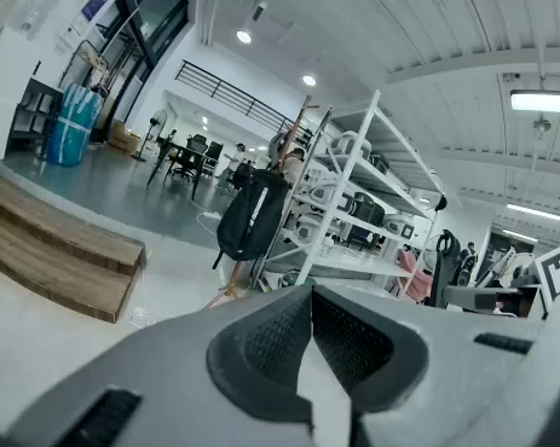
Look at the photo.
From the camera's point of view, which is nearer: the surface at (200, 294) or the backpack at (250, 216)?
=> the backpack at (250, 216)
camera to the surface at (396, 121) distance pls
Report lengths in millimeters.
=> roughly 2421 millimeters
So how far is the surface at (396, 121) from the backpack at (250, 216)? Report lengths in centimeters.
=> roughly 302.4 centimeters
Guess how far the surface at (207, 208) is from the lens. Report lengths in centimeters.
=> roughly 279.8 centimeters
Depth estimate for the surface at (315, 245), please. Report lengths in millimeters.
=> roughly 1219 millimeters
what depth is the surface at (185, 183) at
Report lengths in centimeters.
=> roughly 398.7 centimeters
